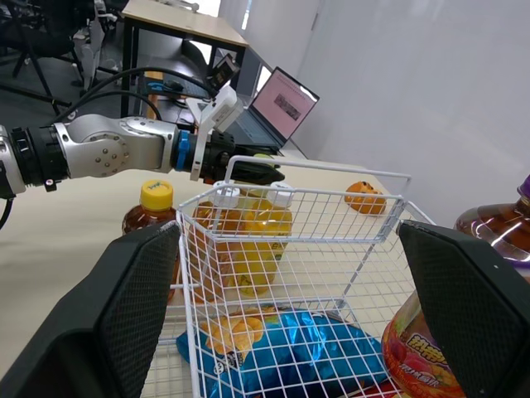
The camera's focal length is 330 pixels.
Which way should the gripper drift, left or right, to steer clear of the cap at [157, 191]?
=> right
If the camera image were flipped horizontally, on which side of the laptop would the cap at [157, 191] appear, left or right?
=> right
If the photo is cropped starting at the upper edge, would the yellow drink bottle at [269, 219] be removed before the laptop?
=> no
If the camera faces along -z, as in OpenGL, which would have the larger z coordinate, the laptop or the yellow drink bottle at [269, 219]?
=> the yellow drink bottle
